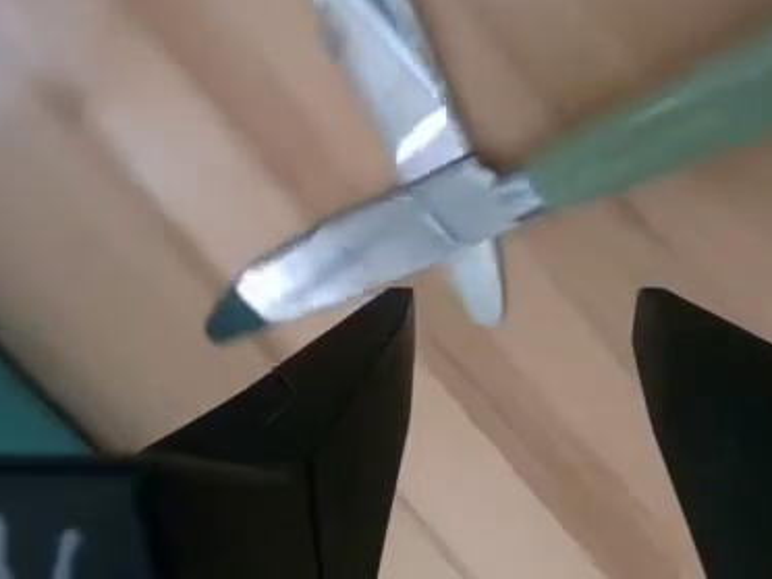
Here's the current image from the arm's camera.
Query: how much left or right till im lined up with the crossing located at (453, 210)
Answer in cm. Leave out the unit. Positive means right.
Result: -1.4
Query: Relative to the claw's center line in the wrist camera, how far up or down is the crossing located at (453, 210), in cm? Leave out the unit. Positive means down.
Result: -0.4
Query: Would the crossing located at (453, 210) remain out ahead of the end effector after it moves 2cm forward? (yes/no)
Result: yes
